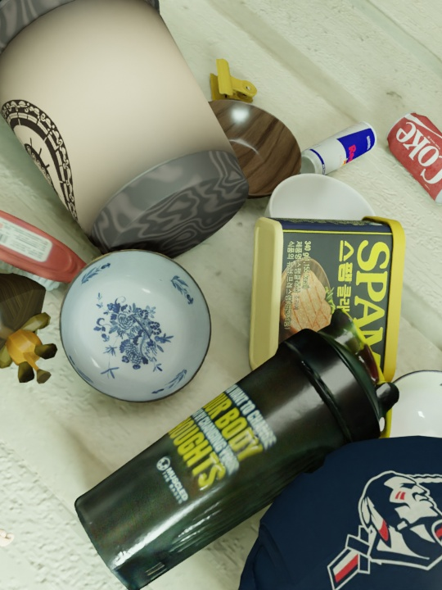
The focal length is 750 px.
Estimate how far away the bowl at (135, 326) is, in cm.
57.4
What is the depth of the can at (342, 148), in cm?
77.6
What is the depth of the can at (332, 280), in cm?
60.8
